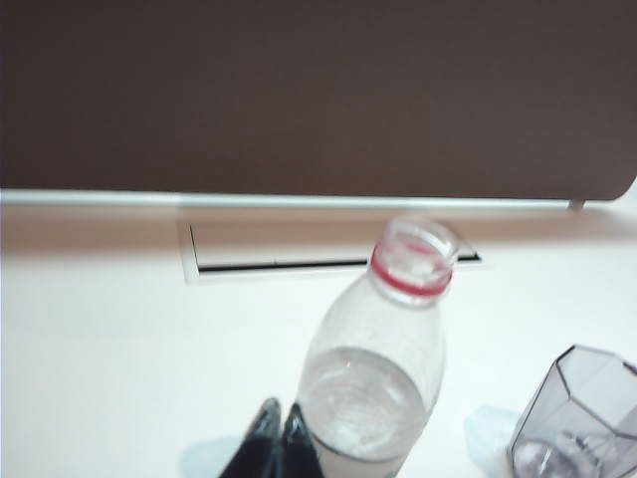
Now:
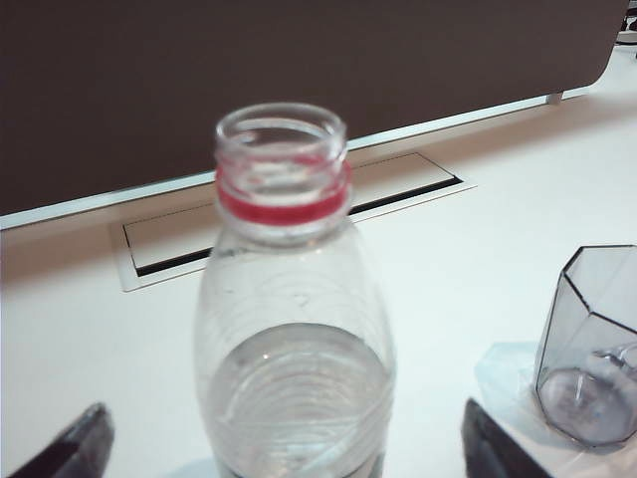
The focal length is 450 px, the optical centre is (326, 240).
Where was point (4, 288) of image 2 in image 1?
[86, 254]
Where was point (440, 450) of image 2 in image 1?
out of view
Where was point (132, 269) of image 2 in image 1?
[195, 265]
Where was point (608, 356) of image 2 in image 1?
[575, 438]
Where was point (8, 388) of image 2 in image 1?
[84, 340]
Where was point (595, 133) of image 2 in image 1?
[606, 247]
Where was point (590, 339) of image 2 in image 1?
[564, 420]
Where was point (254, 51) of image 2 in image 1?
[337, 110]
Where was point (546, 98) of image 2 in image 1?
[569, 203]
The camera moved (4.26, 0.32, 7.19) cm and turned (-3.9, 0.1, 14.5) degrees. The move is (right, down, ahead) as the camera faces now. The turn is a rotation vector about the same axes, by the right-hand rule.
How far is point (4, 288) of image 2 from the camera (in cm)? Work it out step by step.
Match in image 1: (86, 254)
Lens distortion: small
Corrected for the turn = (86, 254) rotated by (3.9, -0.1, -14.5) degrees = (93, 283)
Parallax in x = 93 - 4 = 89 px
Pixels from centre = 93 - 326 = -233 px
Depth = (focal length * move right - pixels from centre * move ahead) / parallax = (450 * 4.26 - (-233) * 7.19) / 89 = (1917 - (-1675.27)) / 89 = 3592.27 / 89 = 40.4 cm
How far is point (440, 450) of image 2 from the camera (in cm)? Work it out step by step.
Match in image 1: out of view, so can't triangulate
Estimated depth: about 27.6 cm
